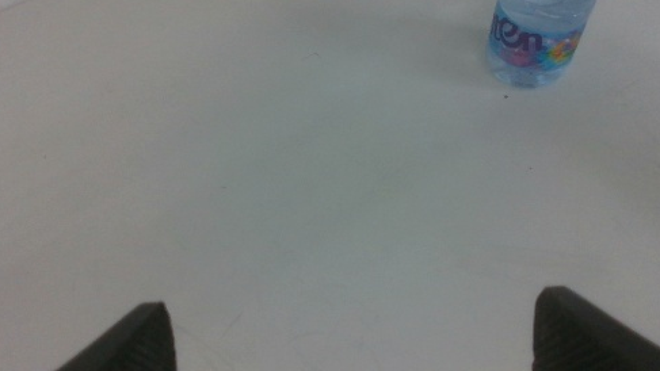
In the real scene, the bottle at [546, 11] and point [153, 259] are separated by 305 millimetres, point to point.
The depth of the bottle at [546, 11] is 406 millimetres.
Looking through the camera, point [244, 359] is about 356 millimetres away.
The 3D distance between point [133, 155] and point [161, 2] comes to 176 millimetres.
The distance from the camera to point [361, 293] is 377 millimetres.
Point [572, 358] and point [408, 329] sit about 267 millimetres from each other.
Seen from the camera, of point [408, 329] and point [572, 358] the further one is point [408, 329].
